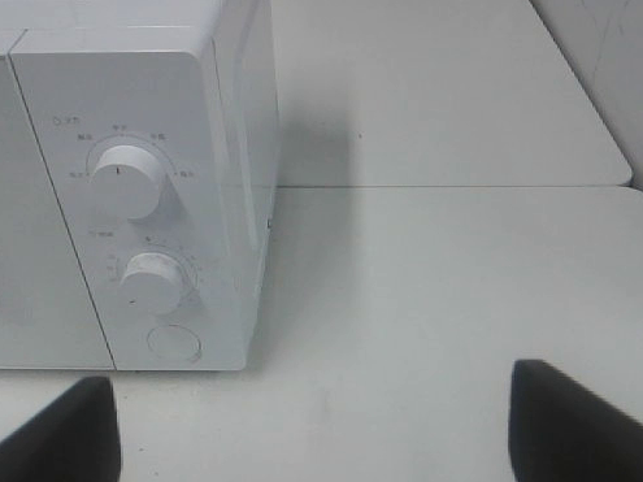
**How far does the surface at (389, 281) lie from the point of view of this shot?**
515 millimeters

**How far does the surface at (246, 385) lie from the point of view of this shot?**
442 millimeters

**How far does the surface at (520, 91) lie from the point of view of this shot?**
737 millimeters

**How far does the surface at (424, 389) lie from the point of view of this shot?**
435 millimeters

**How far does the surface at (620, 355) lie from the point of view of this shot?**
460 millimeters

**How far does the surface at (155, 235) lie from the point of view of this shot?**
371 millimeters

